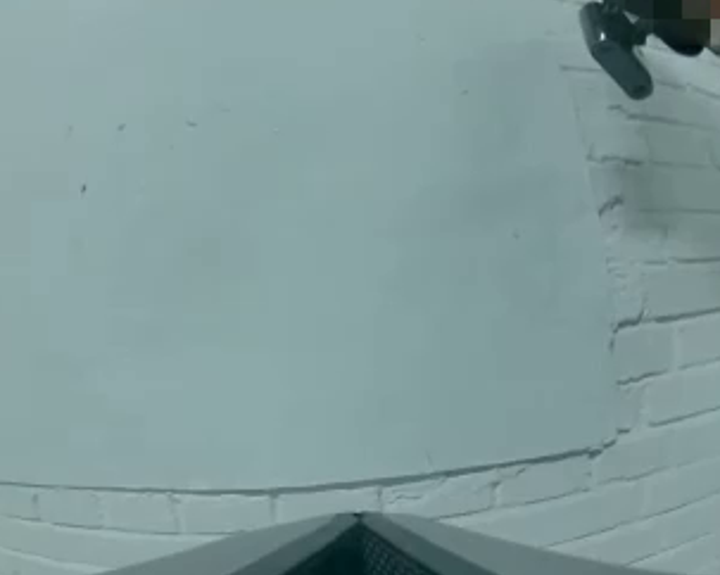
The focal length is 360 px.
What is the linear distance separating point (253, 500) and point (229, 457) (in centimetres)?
5.5

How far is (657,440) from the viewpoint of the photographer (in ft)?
1.051

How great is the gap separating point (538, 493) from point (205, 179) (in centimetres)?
49.5

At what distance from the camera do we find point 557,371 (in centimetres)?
33.2

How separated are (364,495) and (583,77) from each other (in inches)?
21.55

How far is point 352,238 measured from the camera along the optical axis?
0.355 meters

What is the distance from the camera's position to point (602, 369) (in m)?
0.331

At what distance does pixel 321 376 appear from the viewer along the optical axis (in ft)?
1.126

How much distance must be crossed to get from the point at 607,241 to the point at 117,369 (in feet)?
1.846

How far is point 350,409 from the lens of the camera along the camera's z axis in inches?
13.32

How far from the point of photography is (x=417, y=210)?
0.356 m

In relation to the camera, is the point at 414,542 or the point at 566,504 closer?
the point at 414,542

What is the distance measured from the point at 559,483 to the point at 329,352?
0.290 meters

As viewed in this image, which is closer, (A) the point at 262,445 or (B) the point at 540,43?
(A) the point at 262,445

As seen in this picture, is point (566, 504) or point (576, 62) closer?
point (566, 504)

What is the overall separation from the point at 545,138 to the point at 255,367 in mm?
392

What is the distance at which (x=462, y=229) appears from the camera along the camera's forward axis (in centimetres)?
35.2

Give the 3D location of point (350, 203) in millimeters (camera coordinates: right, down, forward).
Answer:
(-10, -84, 359)

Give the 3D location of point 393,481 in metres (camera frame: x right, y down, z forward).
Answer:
(0.034, 0.198, 0.331)

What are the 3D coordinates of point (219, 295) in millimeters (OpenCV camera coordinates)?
(-143, 6, 357)

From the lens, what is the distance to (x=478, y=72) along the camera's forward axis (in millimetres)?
372
